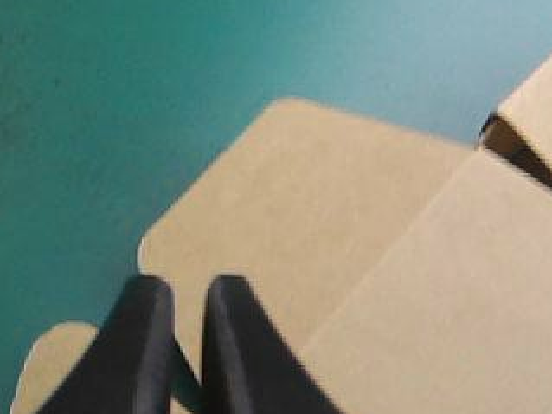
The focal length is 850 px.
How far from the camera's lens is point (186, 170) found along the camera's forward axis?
0.504 meters

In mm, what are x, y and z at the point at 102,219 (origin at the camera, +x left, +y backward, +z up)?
(97, -478, -7)

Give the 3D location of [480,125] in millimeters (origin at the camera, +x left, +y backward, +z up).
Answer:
(-126, -550, 52)

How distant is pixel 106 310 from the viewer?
44.8cm

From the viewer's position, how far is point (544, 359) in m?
0.323

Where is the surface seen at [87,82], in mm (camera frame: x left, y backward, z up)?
(120, -532, 79)

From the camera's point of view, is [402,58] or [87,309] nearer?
[87,309]

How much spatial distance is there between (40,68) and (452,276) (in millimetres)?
315

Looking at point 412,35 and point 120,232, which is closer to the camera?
point 120,232

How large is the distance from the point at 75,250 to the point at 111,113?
99mm

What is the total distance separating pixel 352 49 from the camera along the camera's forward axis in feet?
1.892

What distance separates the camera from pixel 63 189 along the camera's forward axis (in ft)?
1.593

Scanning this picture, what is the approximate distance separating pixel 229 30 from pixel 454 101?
0.504ft

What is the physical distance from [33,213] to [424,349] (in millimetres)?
247

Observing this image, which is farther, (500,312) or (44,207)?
(44,207)

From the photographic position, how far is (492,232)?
0.347 meters

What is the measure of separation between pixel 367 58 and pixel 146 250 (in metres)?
0.217

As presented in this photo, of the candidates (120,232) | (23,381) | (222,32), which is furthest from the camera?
(222,32)

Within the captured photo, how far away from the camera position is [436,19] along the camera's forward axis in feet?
1.974

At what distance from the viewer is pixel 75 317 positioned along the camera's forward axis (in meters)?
0.444

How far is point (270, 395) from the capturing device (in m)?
0.090

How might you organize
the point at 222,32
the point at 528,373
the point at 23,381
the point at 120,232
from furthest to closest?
the point at 222,32
the point at 120,232
the point at 23,381
the point at 528,373
